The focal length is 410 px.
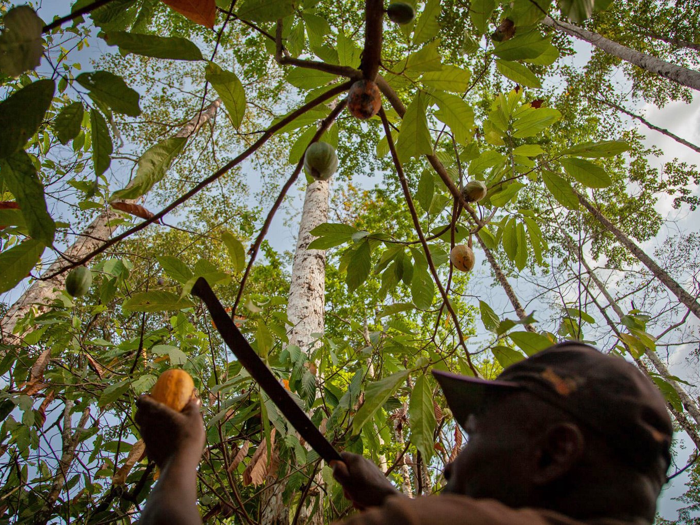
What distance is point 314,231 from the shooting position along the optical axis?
1492 millimetres

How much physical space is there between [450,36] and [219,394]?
842 centimetres

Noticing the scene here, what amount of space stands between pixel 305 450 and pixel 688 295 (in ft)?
19.0

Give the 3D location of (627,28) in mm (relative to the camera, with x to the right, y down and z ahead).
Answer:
(5973, -5033, 8971)

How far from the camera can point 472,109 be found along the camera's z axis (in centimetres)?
118

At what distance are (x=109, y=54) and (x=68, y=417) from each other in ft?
27.3

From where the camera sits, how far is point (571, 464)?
587 millimetres

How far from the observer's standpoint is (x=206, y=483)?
1404mm

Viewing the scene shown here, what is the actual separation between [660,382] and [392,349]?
3.64 ft

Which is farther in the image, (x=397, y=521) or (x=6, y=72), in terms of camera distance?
(x=6, y=72)

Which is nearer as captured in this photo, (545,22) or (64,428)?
(64,428)

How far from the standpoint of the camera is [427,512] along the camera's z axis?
1.40 feet

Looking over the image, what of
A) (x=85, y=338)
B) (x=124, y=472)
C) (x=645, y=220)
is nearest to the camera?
(x=124, y=472)

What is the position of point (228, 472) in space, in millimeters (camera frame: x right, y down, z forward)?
(-367, 633, 1244)

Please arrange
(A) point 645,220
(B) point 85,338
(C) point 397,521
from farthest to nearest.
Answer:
(A) point 645,220 > (B) point 85,338 > (C) point 397,521

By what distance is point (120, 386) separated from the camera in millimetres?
1539

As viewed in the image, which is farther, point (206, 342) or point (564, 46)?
point (564, 46)

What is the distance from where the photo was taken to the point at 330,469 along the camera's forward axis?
1581 millimetres

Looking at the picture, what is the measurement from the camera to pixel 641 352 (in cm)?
168

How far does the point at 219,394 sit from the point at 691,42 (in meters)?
11.8

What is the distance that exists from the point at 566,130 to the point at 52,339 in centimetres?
947

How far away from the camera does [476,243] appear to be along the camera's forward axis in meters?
7.77

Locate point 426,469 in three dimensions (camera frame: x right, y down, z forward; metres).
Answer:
(0.33, 0.89, 1.78)
